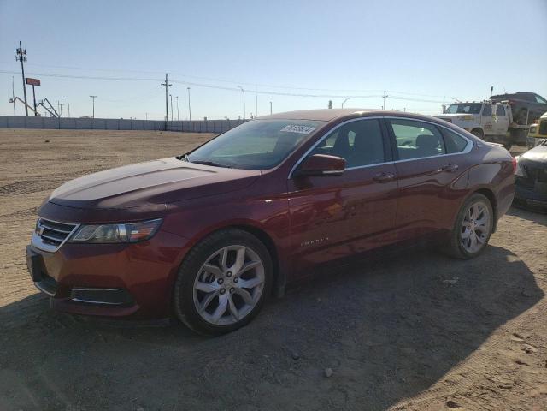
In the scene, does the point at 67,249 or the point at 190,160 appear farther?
the point at 190,160

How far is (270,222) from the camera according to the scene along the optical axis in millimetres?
3365

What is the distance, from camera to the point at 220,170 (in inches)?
142

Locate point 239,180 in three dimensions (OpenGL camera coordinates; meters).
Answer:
(-0.25, 0.19, -3.34)

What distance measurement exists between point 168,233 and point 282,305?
136 centimetres

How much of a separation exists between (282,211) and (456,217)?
236cm

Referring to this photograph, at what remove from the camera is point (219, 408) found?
2.51m

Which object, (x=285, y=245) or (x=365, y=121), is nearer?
(x=285, y=245)

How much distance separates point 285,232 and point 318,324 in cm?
77

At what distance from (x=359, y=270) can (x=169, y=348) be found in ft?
7.32

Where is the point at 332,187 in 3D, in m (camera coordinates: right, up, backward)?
(0.49, 0.15, -3.71)

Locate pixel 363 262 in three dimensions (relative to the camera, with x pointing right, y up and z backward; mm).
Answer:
(824, -519, -4074)

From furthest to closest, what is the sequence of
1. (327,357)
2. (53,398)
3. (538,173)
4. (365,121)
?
(538,173), (365,121), (327,357), (53,398)

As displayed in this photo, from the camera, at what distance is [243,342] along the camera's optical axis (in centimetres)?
322

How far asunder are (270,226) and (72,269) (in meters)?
1.39

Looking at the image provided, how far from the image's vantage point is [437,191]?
4.54 metres

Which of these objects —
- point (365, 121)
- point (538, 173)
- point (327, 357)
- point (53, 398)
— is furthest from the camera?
point (538, 173)

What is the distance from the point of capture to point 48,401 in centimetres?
255

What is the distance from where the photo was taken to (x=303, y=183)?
3.56 metres

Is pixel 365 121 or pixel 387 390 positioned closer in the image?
pixel 387 390

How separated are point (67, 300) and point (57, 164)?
34.9 feet

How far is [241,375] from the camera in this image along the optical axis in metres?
2.83

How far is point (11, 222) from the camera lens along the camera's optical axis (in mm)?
6270
